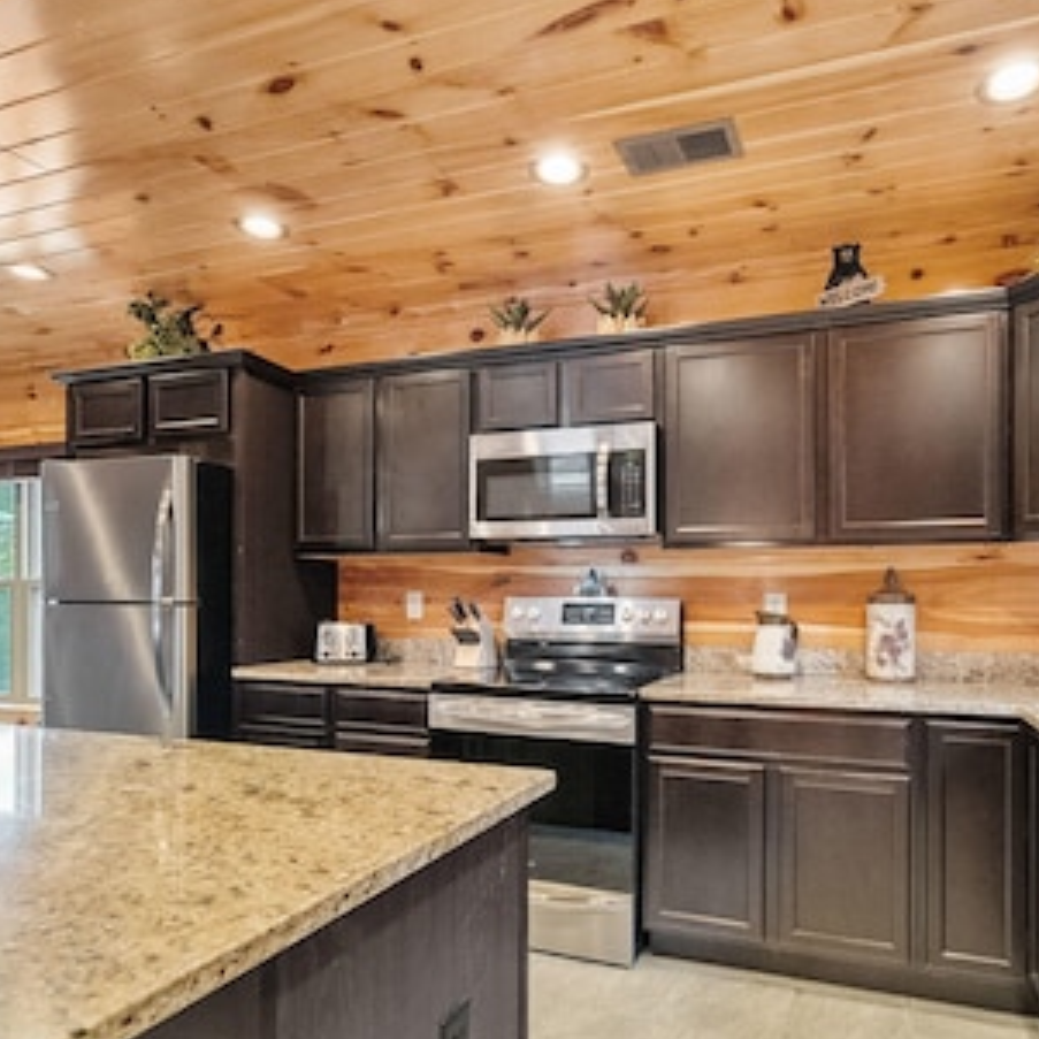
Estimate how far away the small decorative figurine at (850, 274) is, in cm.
285.9
